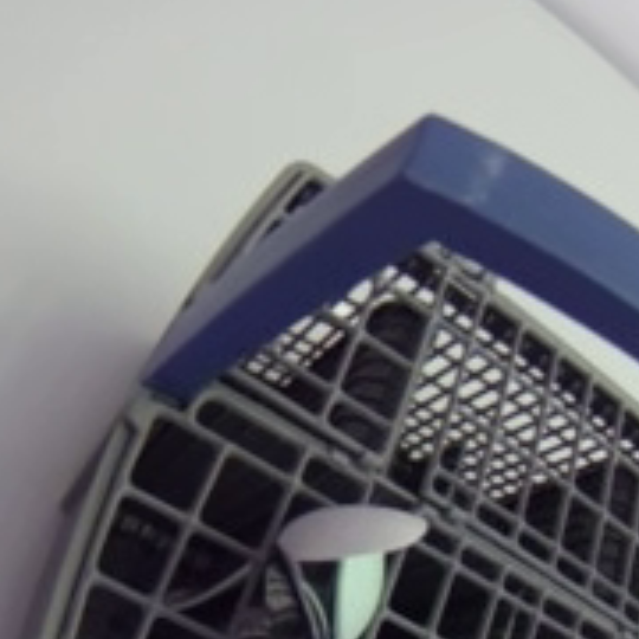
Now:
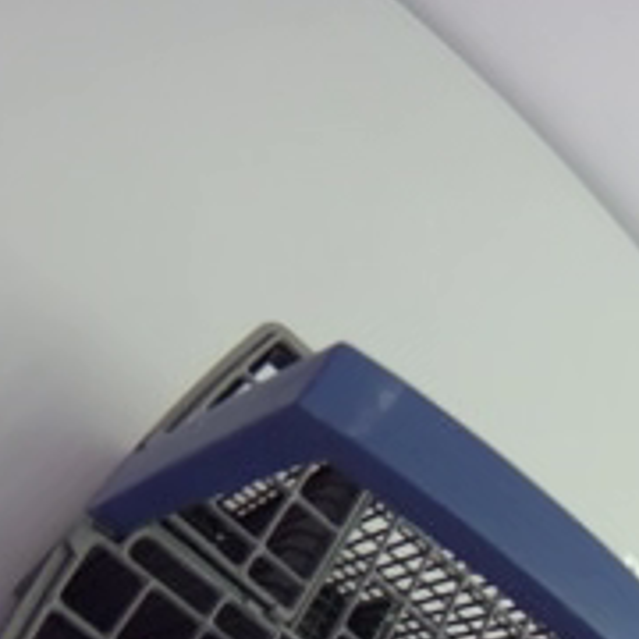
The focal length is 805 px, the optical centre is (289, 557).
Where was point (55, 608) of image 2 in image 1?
[126, 494]
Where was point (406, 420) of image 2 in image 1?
[521, 186]
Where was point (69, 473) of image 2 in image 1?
[99, 370]
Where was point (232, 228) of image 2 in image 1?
[220, 103]
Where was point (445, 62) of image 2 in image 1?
out of view
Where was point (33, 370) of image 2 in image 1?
[40, 275]
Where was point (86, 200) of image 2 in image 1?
[63, 98]
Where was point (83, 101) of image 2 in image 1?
[40, 4]
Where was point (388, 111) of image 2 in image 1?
out of view
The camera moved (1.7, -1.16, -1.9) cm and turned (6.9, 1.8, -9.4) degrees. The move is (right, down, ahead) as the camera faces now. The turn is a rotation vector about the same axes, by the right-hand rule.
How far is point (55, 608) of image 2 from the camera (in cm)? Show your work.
In image 1: (126, 494)
Lens distortion: too large to triangulate
Depth by eye ≈ 17.9 cm
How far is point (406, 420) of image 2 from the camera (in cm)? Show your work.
In image 1: (521, 186)
Lens distortion: too large to triangulate
Depth by eye ≈ 12.4 cm
